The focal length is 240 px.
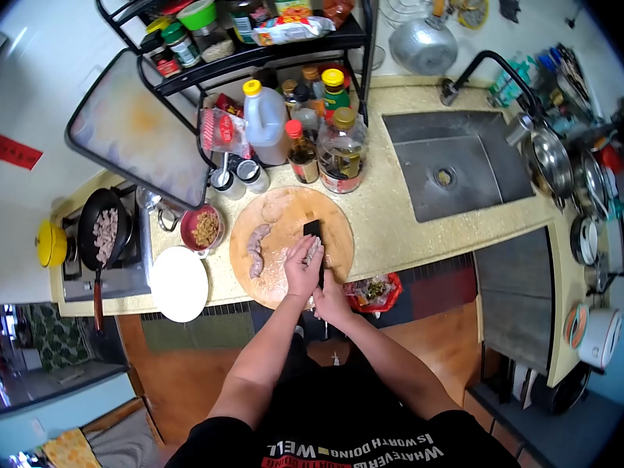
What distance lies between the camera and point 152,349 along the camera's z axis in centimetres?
144.6

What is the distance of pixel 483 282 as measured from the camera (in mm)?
1298

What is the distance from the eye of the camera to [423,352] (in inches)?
56.59

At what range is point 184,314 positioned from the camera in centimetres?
60.5

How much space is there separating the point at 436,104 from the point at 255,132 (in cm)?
63.1

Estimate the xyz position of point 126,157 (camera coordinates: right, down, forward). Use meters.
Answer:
(-0.369, -0.158, 0.358)

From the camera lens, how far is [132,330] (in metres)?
1.510

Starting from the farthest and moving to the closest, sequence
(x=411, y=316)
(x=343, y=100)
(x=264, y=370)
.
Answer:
(x=411, y=316) > (x=343, y=100) > (x=264, y=370)

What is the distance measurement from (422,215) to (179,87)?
91.6 cm

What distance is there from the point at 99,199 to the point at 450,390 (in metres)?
2.371

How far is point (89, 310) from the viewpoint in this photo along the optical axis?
1.902 feet

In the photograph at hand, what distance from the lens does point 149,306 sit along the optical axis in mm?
658

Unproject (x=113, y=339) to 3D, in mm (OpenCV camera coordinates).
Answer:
(-1780, 951, 1457)

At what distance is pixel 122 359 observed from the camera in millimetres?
1449

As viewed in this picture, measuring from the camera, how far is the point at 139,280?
2.171 feet

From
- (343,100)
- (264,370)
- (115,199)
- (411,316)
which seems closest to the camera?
(264,370)

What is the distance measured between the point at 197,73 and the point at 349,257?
0.548 m

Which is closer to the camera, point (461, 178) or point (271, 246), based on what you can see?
point (271, 246)

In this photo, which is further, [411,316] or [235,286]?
[411,316]

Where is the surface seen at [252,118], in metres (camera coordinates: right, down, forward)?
(-0.121, -0.240, 0.447)

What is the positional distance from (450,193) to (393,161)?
16.70 inches

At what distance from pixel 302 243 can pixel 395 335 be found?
1181mm
